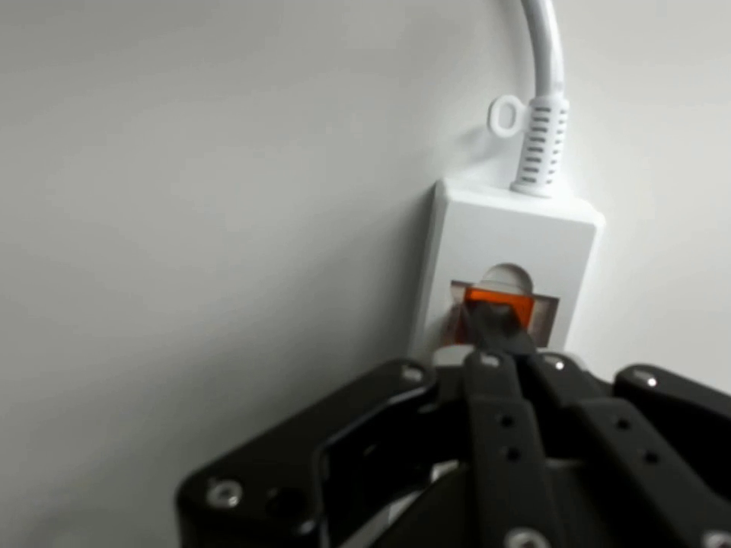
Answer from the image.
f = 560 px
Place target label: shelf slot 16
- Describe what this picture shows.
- A black robotic gripper is touching an orange-red switch on a white power strip with a white cord, lying on a plain pale surface.
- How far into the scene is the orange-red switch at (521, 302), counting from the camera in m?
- 0.167 meters
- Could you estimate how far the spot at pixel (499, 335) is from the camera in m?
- 0.141 meters
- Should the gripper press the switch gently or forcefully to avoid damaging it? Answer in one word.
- Gently
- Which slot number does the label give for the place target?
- Slot 16
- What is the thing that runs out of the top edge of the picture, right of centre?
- A white power cord
